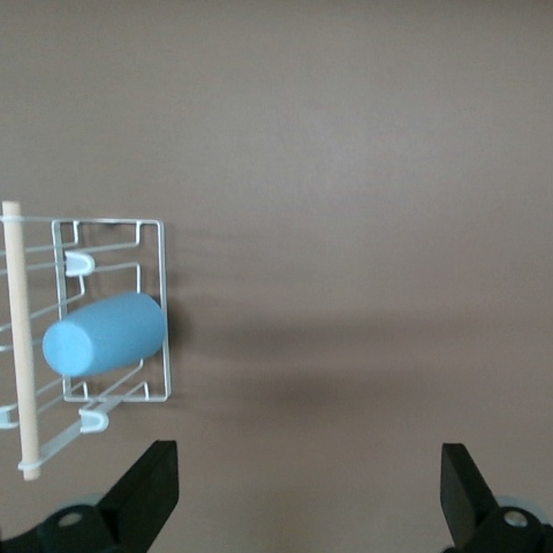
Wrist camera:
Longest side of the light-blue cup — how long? around 133 mm
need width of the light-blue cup around 69 mm
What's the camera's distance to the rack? around 398 mm
